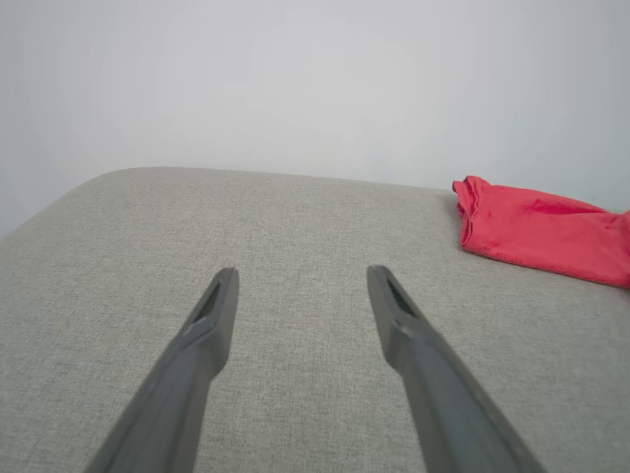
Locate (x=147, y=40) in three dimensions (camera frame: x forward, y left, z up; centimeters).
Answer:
(50.0, 27.0, 31.8)

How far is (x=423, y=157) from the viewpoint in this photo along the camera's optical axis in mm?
627

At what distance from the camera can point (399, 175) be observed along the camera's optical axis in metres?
0.644

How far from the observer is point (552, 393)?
0.696 ft

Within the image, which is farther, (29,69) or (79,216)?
(29,69)

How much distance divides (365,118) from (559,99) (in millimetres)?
352

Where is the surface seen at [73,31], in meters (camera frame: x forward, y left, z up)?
(0.486, 0.389, 0.331)

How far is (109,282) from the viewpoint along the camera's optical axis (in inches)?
10.45

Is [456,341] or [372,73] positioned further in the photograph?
[372,73]

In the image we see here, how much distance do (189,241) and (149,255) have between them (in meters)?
0.038

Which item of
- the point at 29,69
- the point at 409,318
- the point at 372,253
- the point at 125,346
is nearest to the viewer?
the point at 409,318

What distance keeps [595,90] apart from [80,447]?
0.838 meters

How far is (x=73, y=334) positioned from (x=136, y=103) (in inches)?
18.58

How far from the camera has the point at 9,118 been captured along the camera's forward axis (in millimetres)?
552

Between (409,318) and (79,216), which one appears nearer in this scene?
(409,318)

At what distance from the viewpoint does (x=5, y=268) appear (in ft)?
0.928

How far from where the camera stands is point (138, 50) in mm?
508

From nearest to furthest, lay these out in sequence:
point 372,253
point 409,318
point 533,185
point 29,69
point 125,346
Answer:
1. point 409,318
2. point 125,346
3. point 372,253
4. point 29,69
5. point 533,185

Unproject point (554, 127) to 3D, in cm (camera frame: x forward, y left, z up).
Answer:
(60.3, -44.8, 20.5)

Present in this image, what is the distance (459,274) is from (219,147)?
0.481m

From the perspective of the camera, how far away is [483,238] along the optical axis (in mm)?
317

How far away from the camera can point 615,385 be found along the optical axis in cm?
21.8

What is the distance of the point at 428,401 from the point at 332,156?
58.3 centimetres
